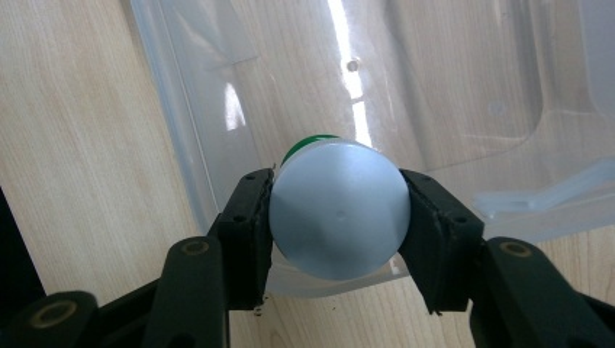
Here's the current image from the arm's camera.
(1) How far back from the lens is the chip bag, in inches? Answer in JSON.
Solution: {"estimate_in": null}
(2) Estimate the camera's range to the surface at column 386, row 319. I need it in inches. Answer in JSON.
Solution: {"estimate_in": 8.2}
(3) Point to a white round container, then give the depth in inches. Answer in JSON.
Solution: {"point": [338, 209], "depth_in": 3.4}
